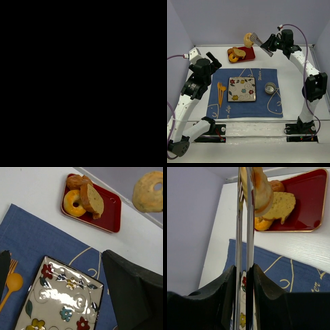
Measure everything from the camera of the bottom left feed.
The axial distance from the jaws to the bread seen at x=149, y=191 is 10.8 inches.
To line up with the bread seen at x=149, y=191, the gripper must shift right.
